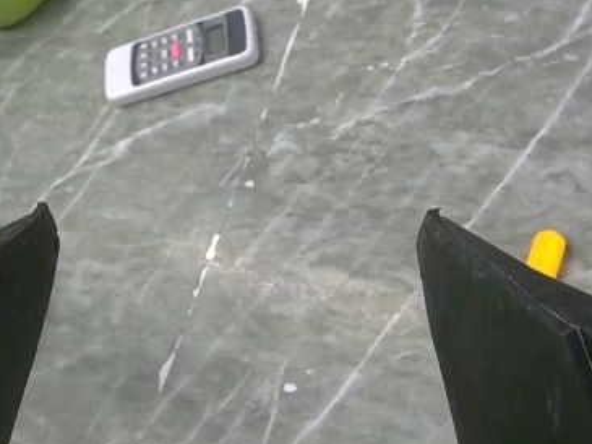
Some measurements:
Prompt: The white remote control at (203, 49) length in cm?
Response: about 13.3 centimetres

